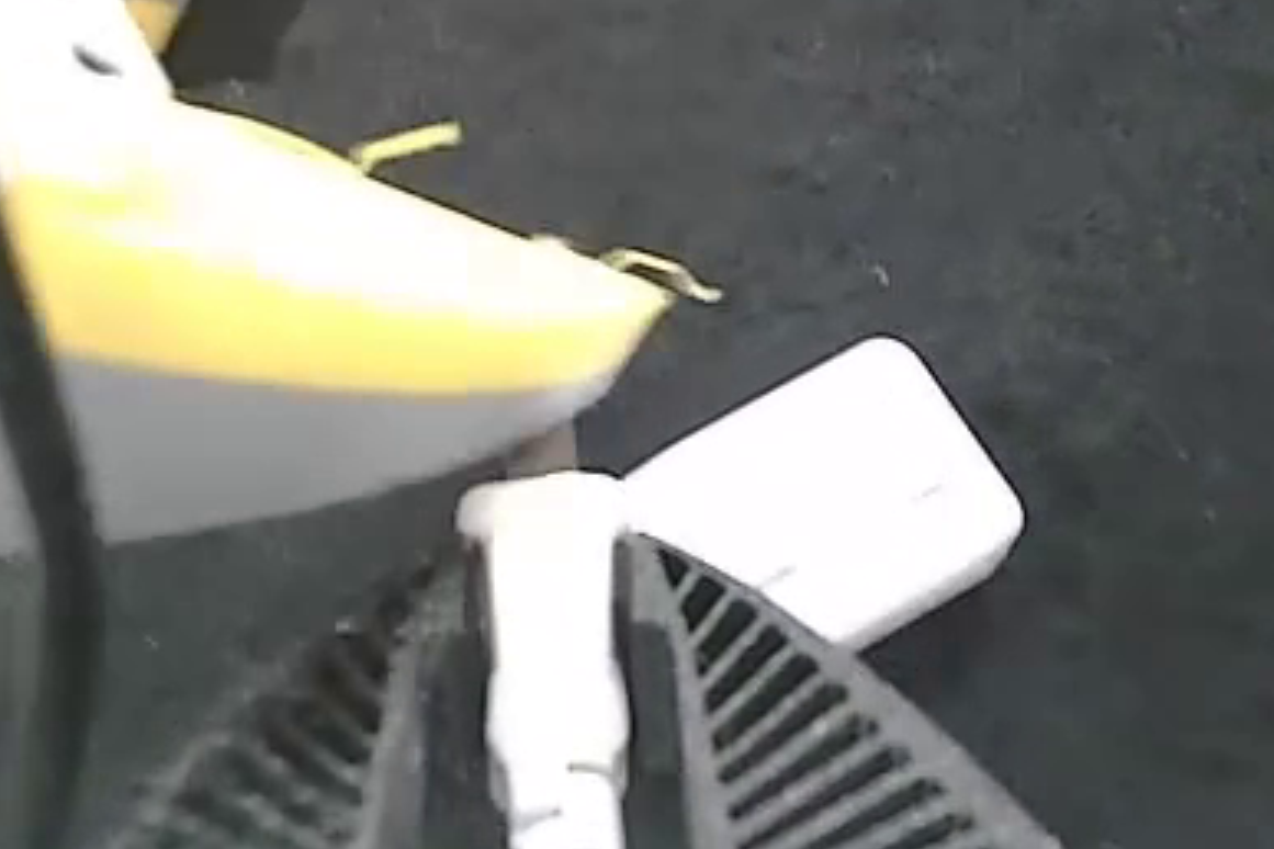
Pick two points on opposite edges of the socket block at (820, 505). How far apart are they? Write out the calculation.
Real size: about 3.3 cm
Edges: (759, 398), (892, 629)
Size in pixels = sqrt((892 - 759)^2 + (629 - 398)^2) = 267 px
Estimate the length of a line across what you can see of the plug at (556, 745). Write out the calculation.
Real size: about 1.1 cm
Edges: (487, 754), (628, 737)
Size in pixels = sqrt((628 - 487)^2 + (754 - 737)^2) = 142 px
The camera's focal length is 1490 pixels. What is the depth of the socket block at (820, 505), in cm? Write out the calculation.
Depth = focal length * real size / size in pixels = 1490 * 3.3 / 267 = 18.4 cm
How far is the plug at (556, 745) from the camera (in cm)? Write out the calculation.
Depth = focal length * real size / size in pixels = 1490 * 1.1 / 142 = 11.5 cm
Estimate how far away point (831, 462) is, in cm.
18.4
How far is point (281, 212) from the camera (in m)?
0.098
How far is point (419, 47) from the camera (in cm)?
22.9
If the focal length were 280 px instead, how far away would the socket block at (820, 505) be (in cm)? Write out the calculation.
Depth = focal length * real size / size in pixels = 280 * 3.3 / 267 = 3.5 cm
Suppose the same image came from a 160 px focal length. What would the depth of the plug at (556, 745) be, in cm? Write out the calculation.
Depth = focal length * real size / size in pixels = 160 * 1.1 / 142 = 1.2 cm
